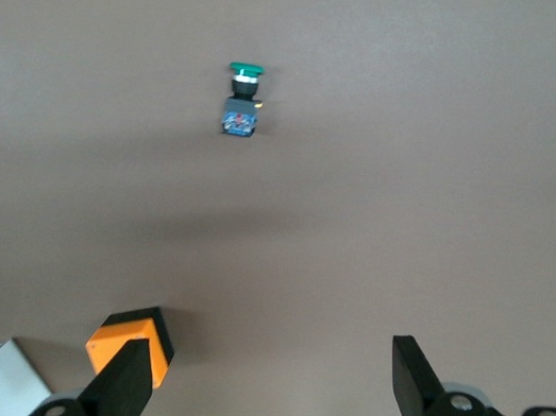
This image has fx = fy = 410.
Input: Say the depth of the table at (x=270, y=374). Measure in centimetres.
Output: 58.4 centimetres
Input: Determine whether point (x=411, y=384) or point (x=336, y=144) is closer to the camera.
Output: point (x=411, y=384)
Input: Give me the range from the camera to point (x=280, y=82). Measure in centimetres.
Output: 46.8 centimetres
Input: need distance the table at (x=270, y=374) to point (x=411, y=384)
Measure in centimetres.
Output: 49.8 centimetres
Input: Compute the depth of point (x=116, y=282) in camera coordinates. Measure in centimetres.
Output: 55.2 centimetres
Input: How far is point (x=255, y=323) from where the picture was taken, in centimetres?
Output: 56.1 centimetres
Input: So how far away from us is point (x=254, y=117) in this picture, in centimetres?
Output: 45.5 centimetres
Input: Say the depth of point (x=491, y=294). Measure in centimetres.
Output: 53.1 centimetres
